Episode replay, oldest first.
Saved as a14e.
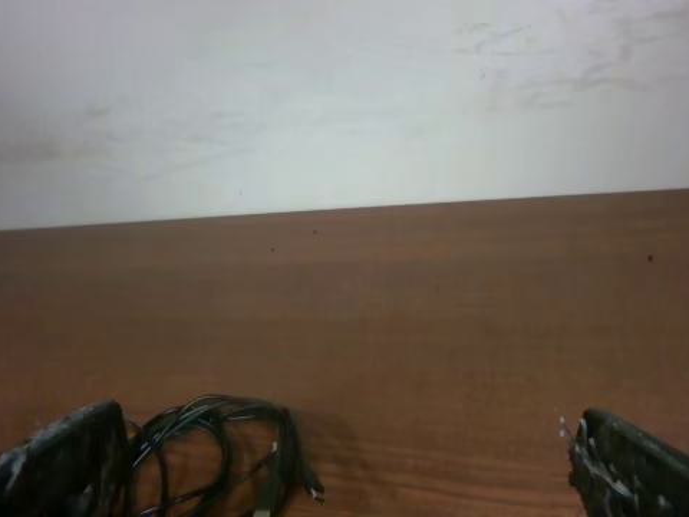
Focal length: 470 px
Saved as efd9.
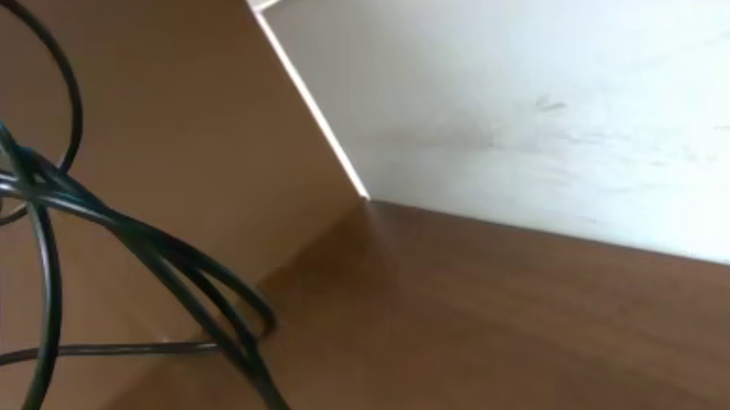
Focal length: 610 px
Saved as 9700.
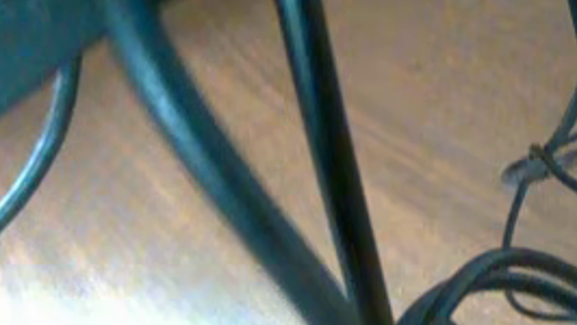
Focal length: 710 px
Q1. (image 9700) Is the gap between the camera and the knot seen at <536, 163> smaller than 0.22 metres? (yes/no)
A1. no

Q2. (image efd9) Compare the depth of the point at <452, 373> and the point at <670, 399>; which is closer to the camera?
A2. the point at <670, 399>

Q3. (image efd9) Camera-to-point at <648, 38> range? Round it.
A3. roughly 0.49 metres

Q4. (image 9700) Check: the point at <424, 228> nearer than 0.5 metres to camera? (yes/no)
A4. yes

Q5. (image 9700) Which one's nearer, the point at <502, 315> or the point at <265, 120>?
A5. the point at <502, 315>

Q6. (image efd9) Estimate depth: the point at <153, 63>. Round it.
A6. roughly 0.91 metres

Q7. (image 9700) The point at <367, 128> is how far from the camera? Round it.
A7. roughly 0.45 metres

